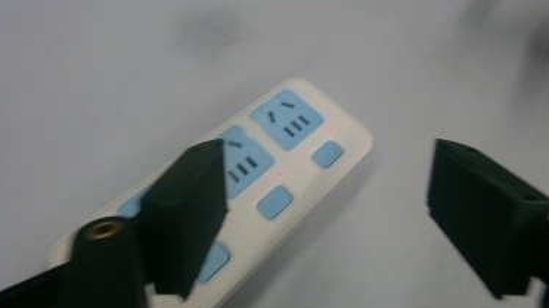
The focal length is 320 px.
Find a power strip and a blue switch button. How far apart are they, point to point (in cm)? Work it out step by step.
Power strip: pixel (295, 143), depth ≈ 18.5 cm
Blue switch button: pixel (217, 258), depth ≈ 14.9 cm
Offset in the image plane ≈ 6.4 cm
Depth offset = 18.5 − 14.9 = 3.6 cm
Straight-line distance = √(offset in the image plane² + depth offset²) = √(6.4² + 3.6²) = 7.3 cm
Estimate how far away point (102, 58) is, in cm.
23.7
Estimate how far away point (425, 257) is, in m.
0.191
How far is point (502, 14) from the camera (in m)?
0.328
